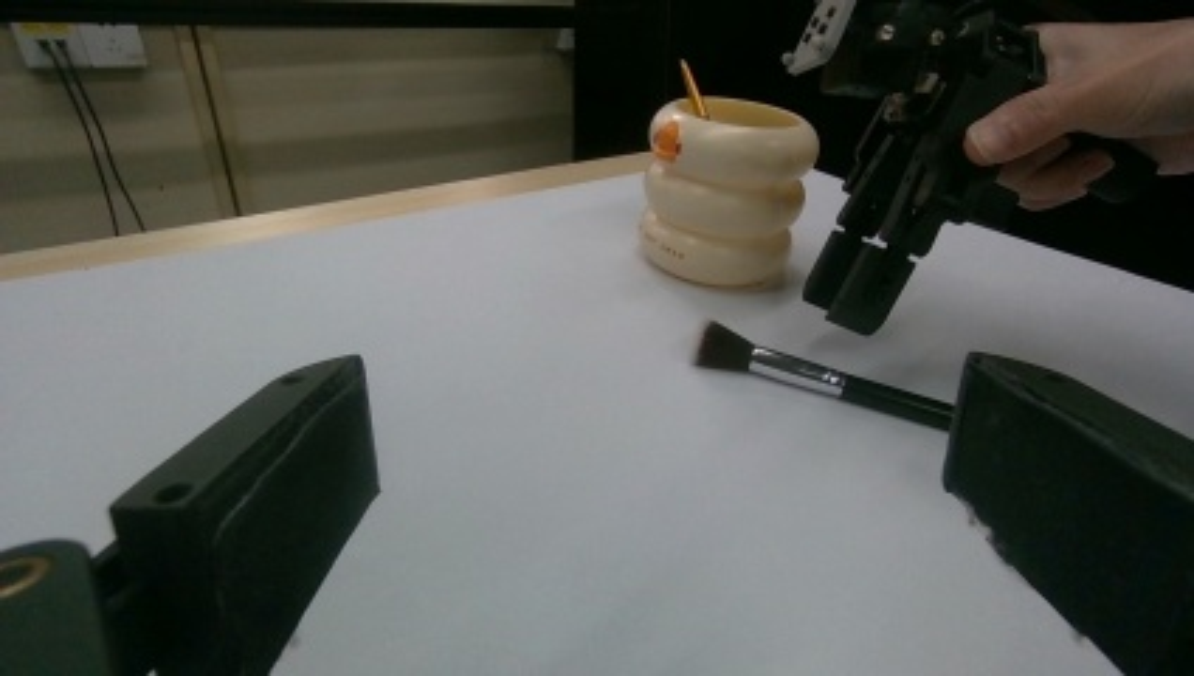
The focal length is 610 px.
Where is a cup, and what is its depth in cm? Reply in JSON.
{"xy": [730, 190], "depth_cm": 35.1}
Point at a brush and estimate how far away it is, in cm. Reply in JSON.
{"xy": [829, 381], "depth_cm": 29.5}
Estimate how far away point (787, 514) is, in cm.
23.2
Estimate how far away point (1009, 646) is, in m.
0.192
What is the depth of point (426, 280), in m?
0.363
